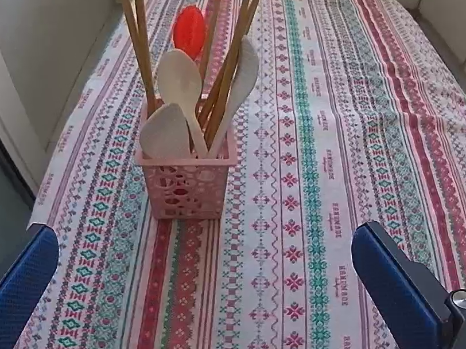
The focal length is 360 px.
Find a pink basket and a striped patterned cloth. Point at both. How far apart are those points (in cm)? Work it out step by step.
Pink basket: at (186, 188), depth: about 29.7 cm
Striped patterned cloth: at (234, 341), depth: about 26.4 cm
Gap in the image plane: about 13.9 cm
Depth gap = 29.7 - 26.4 = 3.3 cm
Straight-line distance = sqrt(gap in the image plane^2 + depth gap^2) = sqrt(13.9^2 + 3.3^2) = 14.3 cm
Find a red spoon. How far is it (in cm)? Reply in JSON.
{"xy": [190, 30], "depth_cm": 28.6}
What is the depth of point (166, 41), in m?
0.560
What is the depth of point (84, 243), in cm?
32.2
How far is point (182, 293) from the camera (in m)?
0.293
